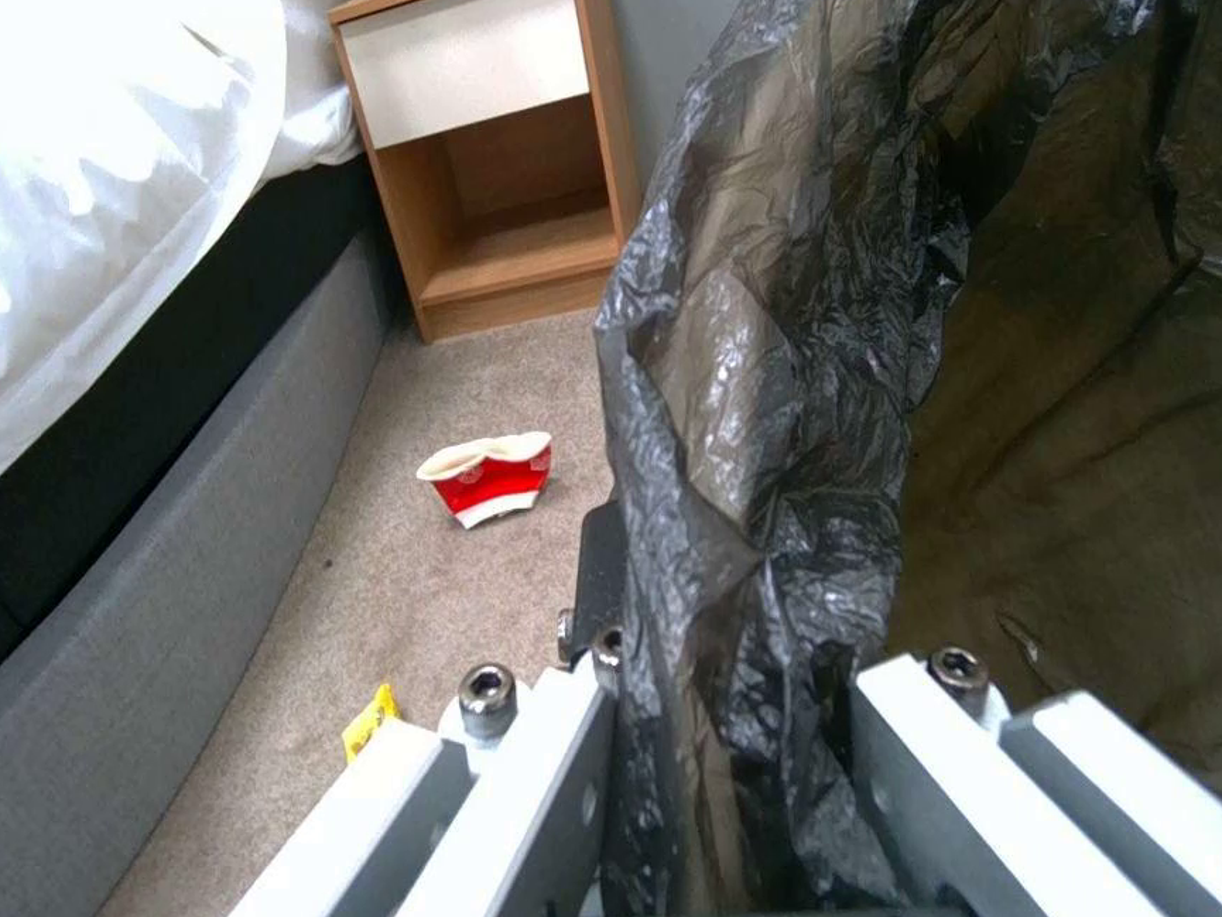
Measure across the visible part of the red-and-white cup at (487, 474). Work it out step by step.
True size ≈ 8.1 cm
Edges: (480, 440), (497, 515)
Size in pixels = √((497 - 480)² + (515 - 440)²) = 77 px
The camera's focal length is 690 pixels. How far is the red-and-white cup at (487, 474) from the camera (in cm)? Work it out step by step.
Distance = focal length × true size / size in pixels = 690 × 8.1 / 77 = 72.6 cm
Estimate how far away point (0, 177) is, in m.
0.539
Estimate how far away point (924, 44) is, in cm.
13.2
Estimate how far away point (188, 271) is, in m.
0.698
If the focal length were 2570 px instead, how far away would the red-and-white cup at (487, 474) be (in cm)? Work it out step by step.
Distance = focal length × true size / size in pixels = 2570 × 8.1 / 77 = 270.4 cm
